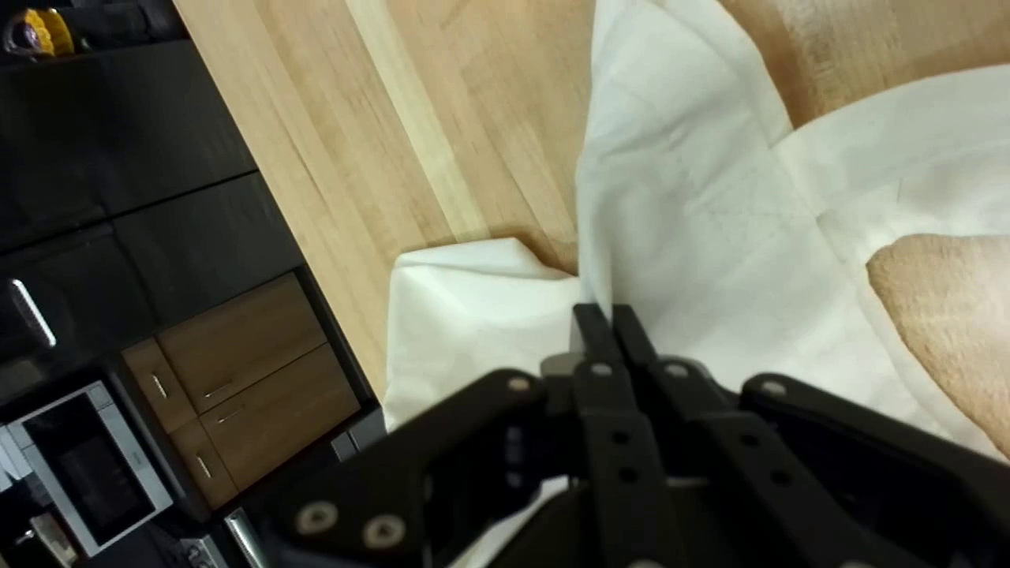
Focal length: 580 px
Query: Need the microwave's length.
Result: 1.8 feet.
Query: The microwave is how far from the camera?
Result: 6.8 feet.
